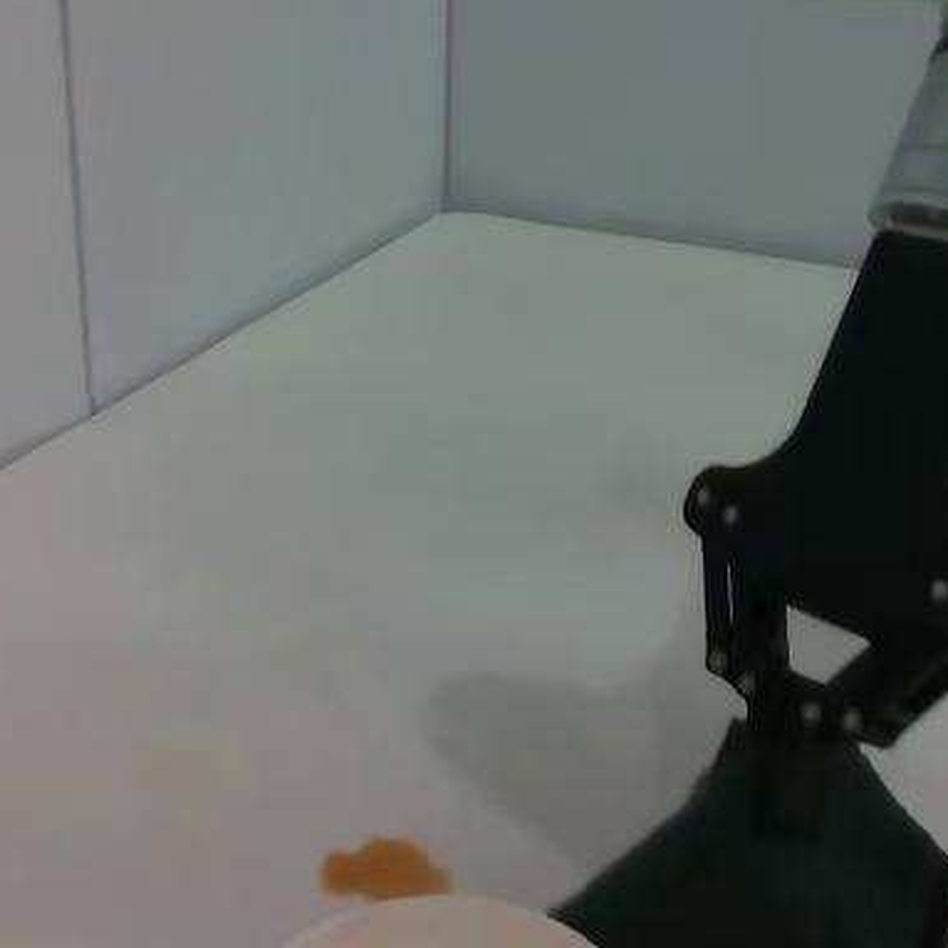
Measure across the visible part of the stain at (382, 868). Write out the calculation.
True span: about 3.4 cm
Opposite edges: (320, 868), (446, 868)
Span in pixels = 446 - 320 = 126 px
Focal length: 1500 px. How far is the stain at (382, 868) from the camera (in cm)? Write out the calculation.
Distance from the camera = focal length * true span / span in pixels = 1500 * 3.4 / 126 = 40.5 cm
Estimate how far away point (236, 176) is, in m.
0.74
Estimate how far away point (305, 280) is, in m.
0.83
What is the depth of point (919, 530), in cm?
34.3
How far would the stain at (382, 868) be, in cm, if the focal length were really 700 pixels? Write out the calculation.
Distance from the camera = focal length * true span / span in pixels = 700 * 3.4 / 126 = 18.9 cm
